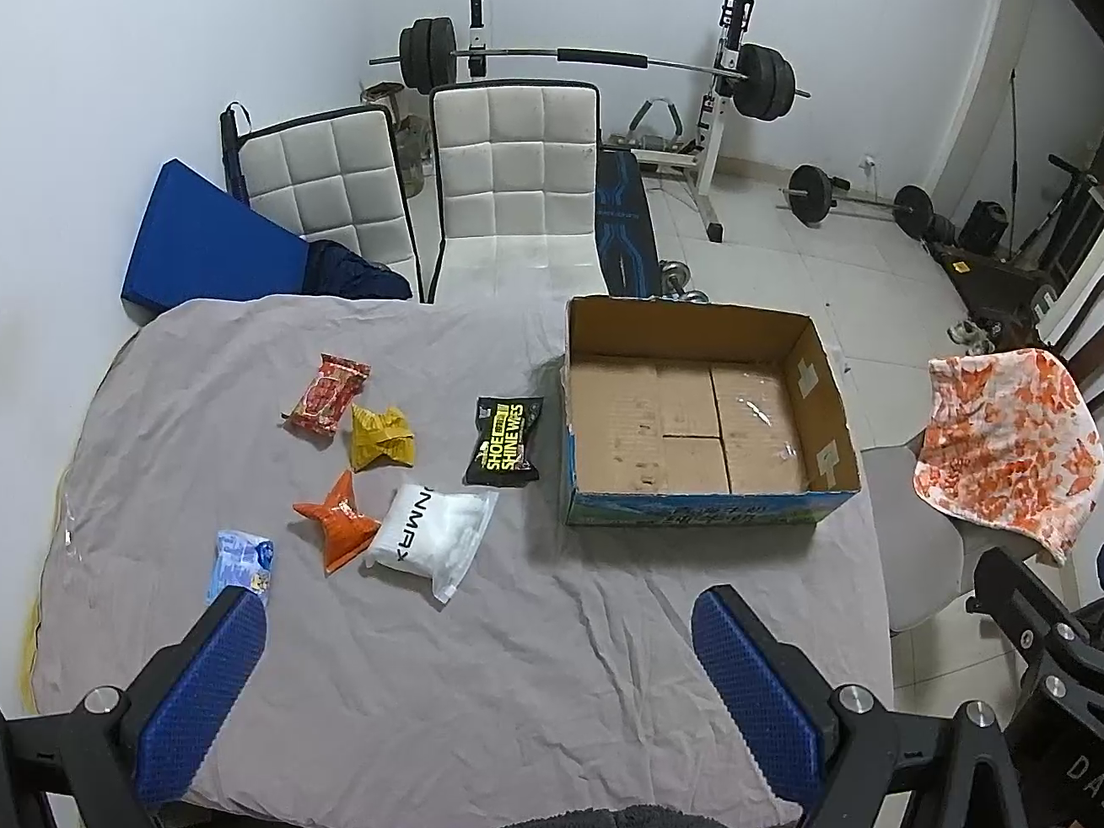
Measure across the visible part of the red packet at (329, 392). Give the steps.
True size ≈ 11.4 cm
Edges: (306, 432), (350, 359)
Size in pixels = √((350 − 306)² + (432 − 359)²) = 85 px
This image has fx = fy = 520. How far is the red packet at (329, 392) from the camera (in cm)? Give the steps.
Depth = focal length × true size / size in pixels = 520 × 11.4 / 85 = 69.7 cm
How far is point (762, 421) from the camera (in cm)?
61.9
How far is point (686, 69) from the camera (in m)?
1.512
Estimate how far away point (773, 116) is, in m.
1.467
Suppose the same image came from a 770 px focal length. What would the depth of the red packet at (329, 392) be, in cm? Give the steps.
Depth = focal length × true size / size in pixels = 770 × 11.4 / 85 = 103.3 cm
